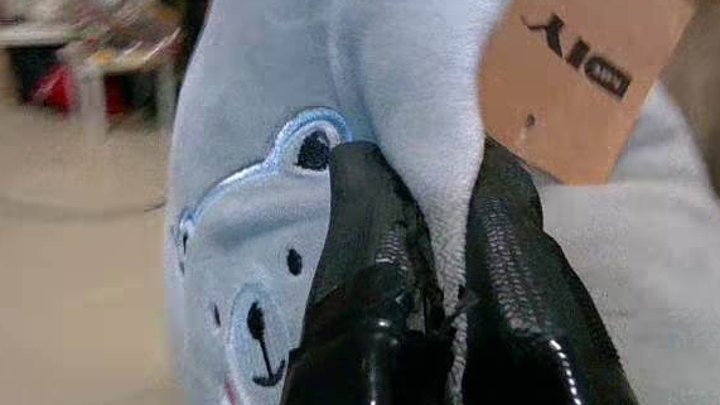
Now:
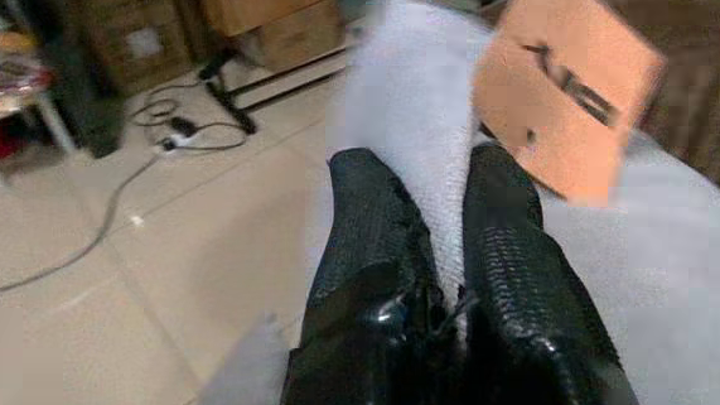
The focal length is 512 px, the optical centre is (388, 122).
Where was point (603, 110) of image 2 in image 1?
moved
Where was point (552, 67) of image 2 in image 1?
moved
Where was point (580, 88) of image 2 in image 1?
moved
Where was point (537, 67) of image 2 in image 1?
moved
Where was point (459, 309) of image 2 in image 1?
on the gripper
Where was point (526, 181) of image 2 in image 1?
on the gripper
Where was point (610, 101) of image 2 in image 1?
moved
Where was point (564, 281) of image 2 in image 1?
on the gripper
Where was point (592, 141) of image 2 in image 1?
moved
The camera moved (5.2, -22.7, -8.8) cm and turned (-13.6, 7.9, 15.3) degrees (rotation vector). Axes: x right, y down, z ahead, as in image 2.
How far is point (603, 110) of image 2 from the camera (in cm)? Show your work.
Match in image 1: it moved, so can't triangulate
Depth ≈ 13.5 cm
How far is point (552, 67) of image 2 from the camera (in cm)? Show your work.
Match in image 1: it moved, so can't triangulate
Depth ≈ 13.1 cm
